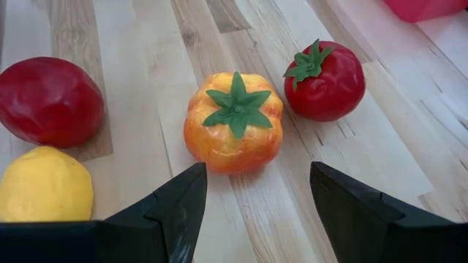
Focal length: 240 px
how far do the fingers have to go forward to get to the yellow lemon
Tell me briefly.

That'd be 3.2cm.

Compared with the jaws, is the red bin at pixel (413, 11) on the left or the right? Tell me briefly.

Hmm, right.

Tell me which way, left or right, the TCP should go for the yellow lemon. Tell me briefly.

Left!

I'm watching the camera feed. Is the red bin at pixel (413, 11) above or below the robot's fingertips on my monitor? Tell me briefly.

The red bin at pixel (413, 11) appears above the robot's fingertips in the camera image.

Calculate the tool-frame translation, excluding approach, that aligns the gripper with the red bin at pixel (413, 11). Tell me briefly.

It's 21.6cm right and 9.9cm up in the gripper's frame.

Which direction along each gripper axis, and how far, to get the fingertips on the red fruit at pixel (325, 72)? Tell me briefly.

Shift 5.8cm right, 3.6cm up and 9.6cm forward.

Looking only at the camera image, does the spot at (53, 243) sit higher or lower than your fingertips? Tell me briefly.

The spot at (53, 243) is lower in the camera image.

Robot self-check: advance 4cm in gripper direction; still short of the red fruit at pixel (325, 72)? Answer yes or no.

Yes.

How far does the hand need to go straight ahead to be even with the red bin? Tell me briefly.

Close to 24.6cm.

